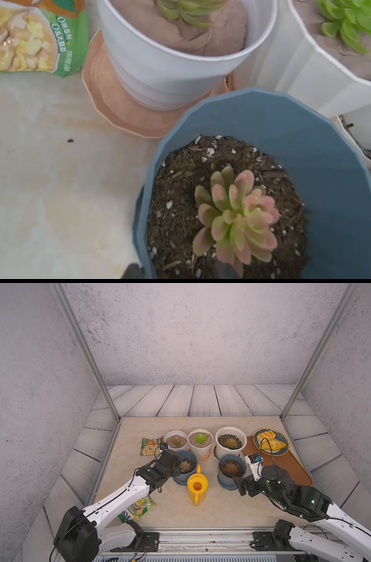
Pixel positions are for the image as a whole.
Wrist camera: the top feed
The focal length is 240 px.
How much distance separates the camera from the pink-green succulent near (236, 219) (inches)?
6.0 inches.
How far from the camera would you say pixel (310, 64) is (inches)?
6.4 inches.
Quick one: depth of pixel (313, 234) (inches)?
6.8 inches.
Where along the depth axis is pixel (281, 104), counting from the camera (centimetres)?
14.1 centimetres.
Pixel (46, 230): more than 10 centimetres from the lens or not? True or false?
True.
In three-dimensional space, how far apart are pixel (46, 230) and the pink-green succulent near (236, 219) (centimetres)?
16.2 centimetres.
